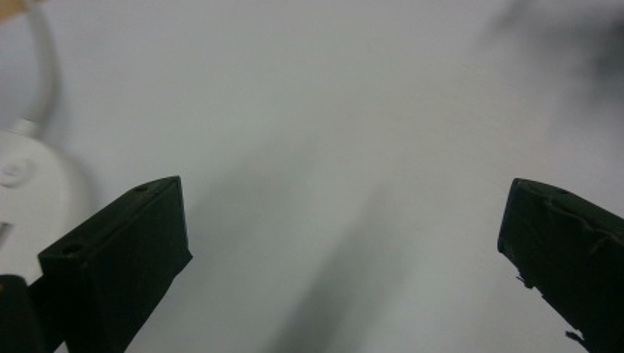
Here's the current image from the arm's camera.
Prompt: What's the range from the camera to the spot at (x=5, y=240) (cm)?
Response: 14.7 cm

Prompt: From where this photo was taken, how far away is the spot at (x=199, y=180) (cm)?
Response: 20.1 cm

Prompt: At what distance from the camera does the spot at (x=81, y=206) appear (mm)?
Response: 170 mm

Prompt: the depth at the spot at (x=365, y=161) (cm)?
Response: 21.6 cm

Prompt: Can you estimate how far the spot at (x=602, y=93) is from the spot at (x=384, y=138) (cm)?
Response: 19.4 cm

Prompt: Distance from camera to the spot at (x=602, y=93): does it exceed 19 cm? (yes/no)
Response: yes

